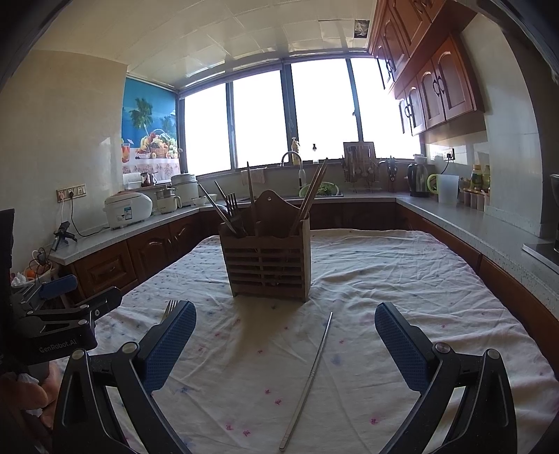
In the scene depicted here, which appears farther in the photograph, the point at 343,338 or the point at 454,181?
the point at 454,181

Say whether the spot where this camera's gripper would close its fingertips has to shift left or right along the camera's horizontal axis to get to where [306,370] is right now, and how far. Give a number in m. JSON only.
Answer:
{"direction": "right", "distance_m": 0.025}

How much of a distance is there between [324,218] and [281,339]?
46.03 inches

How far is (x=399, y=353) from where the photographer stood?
2.98 inches

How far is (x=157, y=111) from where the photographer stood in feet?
5.624

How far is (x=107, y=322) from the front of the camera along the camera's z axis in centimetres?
28.5

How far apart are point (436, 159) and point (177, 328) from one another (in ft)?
6.882

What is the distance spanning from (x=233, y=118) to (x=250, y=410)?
8.018 feet

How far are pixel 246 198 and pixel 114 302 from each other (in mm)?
1704

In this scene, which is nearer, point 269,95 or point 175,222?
point 175,222

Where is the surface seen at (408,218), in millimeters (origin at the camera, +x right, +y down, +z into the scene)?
(654, -112, 994)

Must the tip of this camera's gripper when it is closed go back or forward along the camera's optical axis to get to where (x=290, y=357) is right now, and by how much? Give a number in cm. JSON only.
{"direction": "forward", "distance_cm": 10.4}

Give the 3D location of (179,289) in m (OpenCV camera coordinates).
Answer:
(-0.227, 0.108, 0.419)

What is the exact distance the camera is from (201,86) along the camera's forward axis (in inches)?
75.91

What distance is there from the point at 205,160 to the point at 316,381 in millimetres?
2480

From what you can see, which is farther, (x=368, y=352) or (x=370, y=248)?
(x=370, y=248)

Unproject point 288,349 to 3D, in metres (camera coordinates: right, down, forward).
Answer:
(0.006, 0.139, 0.249)

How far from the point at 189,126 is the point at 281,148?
1195 mm

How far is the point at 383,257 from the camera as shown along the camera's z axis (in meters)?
0.491

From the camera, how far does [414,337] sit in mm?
71

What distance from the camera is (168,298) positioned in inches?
15.04

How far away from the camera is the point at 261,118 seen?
1974 millimetres

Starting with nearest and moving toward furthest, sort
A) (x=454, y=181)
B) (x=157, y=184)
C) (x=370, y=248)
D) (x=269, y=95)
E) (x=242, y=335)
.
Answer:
(x=242, y=335) → (x=370, y=248) → (x=454, y=181) → (x=157, y=184) → (x=269, y=95)

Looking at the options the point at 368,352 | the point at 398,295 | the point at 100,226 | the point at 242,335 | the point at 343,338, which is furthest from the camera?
the point at 100,226

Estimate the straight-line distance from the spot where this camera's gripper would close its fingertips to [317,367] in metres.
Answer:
0.143

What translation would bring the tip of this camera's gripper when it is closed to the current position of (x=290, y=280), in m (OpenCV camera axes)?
(0.009, 0.031, 0.222)

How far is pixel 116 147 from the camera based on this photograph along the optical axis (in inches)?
48.52
